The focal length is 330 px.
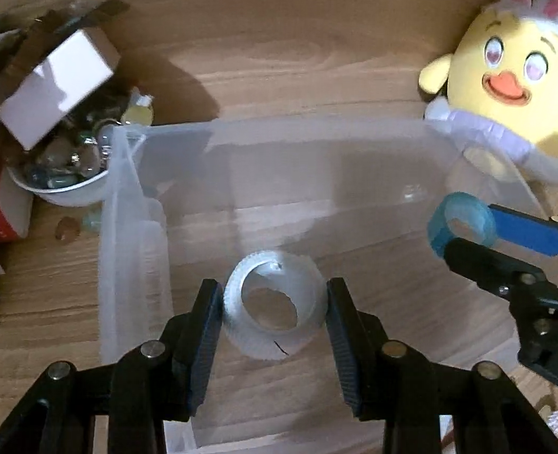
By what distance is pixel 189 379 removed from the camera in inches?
2.76

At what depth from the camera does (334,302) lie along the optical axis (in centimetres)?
10.3

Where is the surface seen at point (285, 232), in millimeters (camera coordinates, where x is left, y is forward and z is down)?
(-4, 220, 4)

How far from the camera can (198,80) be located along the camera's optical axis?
0.790 ft

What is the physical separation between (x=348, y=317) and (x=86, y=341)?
15.4 cm

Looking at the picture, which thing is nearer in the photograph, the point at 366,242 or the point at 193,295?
the point at 193,295

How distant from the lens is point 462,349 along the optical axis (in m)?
0.186

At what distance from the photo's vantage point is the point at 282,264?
120 mm

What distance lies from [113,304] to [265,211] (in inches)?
5.55

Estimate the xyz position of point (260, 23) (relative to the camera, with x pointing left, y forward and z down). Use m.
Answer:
(0.014, 0.216, -0.157)

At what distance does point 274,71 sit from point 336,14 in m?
0.075

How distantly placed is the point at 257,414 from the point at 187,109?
9.36 inches

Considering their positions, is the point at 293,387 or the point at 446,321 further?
the point at 446,321

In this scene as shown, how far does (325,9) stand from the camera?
0.220 metres

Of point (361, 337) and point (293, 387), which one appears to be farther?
point (293, 387)

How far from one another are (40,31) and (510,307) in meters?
0.262

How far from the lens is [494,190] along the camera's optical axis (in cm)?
20.8

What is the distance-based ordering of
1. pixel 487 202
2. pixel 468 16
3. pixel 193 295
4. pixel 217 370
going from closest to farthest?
1. pixel 217 370
2. pixel 193 295
3. pixel 487 202
4. pixel 468 16

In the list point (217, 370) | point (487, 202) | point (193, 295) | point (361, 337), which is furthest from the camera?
point (487, 202)

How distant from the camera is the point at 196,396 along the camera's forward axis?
7.1 centimetres

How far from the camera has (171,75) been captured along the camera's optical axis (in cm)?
22.8

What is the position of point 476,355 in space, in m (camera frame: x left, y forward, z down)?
(-0.138, 0.184, 0.092)

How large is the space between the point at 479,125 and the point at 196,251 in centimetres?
24.2
